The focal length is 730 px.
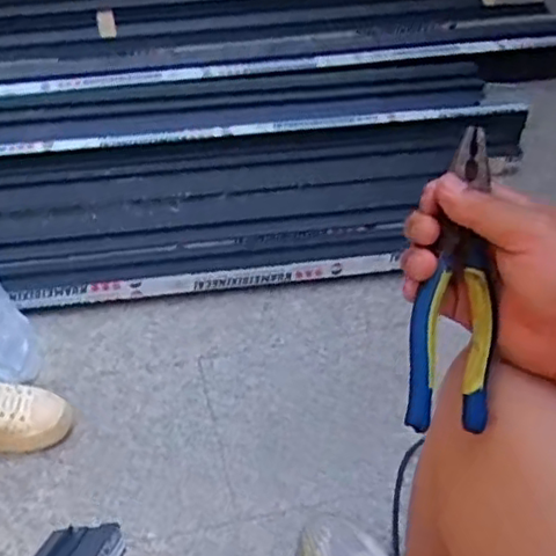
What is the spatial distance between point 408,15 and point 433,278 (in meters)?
1.879

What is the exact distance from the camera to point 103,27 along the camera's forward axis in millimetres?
1985

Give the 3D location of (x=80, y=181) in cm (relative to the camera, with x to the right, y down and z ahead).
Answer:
(-40.1, -19.5, 149.4)

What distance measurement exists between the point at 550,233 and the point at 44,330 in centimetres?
96.4

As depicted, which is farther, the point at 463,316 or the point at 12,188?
the point at 12,188

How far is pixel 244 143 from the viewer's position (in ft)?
5.147

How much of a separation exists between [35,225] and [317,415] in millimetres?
630

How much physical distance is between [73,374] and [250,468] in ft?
1.088

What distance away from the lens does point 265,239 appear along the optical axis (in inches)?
54.04

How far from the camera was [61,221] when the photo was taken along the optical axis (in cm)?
134.3

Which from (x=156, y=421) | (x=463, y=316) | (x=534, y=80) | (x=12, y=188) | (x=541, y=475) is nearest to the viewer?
(x=541, y=475)

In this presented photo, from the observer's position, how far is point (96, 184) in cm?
148.6

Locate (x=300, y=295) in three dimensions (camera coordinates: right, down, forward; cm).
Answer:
(4.0, 3.3, 130.9)

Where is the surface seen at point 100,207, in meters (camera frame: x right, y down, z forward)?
(-0.337, -0.132, 1.390)

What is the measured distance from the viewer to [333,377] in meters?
1.169

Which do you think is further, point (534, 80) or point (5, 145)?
point (534, 80)

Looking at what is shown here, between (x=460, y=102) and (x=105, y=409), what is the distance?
111.7 cm

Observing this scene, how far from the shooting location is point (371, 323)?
4.179 ft

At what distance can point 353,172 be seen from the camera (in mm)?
1543

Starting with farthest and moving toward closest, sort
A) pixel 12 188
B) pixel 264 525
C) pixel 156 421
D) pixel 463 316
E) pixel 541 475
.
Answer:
pixel 12 188
pixel 156 421
pixel 264 525
pixel 463 316
pixel 541 475

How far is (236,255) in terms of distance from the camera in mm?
1340

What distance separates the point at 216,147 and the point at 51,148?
1.098 ft

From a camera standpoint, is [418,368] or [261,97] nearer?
[418,368]
